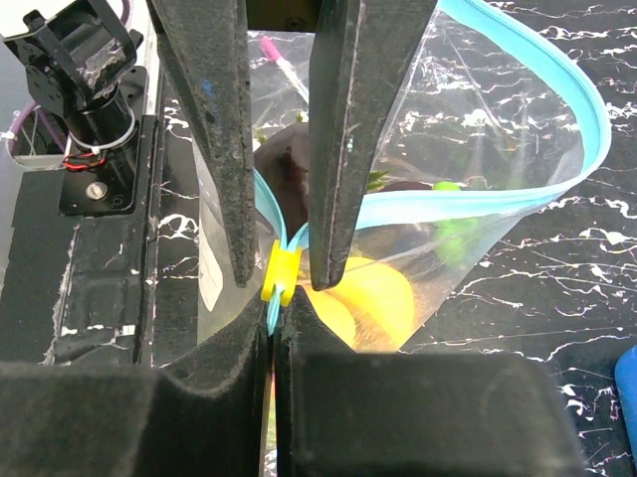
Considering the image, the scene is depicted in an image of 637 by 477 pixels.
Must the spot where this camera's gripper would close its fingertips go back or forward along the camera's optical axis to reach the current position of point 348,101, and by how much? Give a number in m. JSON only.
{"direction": "back", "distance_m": 0.061}

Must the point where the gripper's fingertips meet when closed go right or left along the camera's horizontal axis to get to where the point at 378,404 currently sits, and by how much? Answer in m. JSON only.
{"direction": "right", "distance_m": 0.019}

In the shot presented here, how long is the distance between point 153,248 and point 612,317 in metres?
0.423

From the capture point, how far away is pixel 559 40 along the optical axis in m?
0.581

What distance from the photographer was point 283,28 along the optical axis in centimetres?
13.3

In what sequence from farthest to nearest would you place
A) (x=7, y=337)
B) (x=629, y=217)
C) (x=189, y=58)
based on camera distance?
1. (x=629, y=217)
2. (x=7, y=337)
3. (x=189, y=58)

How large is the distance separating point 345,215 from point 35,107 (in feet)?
1.623

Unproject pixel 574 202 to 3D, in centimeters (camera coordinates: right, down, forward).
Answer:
(26.5, -3.8, 45.5)

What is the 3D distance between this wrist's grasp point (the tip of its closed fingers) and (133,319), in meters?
0.261

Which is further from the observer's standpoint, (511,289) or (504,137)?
(504,137)

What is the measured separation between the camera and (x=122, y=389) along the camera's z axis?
3.2 centimetres

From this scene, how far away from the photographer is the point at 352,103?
0.088 metres

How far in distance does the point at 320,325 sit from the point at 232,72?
59mm

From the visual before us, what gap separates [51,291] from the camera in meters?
0.363

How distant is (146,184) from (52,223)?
0.094 m

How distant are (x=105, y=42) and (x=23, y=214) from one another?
0.601 ft

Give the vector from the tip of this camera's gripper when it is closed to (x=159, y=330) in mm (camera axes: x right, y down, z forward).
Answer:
(-120, 59, 209)

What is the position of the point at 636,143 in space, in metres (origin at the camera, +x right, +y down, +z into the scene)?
(0.362, -0.108, 0.503)

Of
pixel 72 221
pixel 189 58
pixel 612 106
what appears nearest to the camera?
pixel 189 58

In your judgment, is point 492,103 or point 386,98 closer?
point 386,98

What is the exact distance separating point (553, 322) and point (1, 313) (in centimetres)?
48.0

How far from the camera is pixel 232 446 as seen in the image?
0.062 m

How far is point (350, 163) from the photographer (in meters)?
0.095

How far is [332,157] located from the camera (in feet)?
0.309

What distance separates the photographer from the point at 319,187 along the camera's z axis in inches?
4.21

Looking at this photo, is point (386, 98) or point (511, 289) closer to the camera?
point (386, 98)

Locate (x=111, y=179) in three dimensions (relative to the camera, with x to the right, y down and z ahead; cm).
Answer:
(-20.3, -5.8, 41.6)
